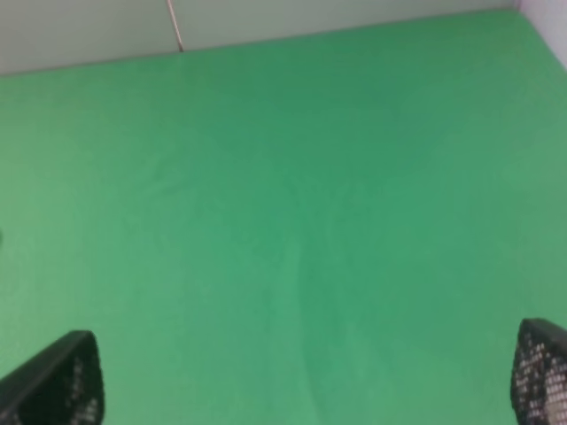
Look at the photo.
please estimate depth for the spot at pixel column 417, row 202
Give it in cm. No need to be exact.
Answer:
47 centimetres
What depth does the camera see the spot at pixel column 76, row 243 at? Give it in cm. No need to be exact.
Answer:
46 centimetres
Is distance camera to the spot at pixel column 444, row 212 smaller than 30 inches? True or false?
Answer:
True
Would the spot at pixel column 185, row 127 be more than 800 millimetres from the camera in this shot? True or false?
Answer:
False
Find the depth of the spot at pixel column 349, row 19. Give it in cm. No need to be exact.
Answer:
64 centimetres
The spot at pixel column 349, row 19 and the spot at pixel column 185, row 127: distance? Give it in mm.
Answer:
244 millimetres
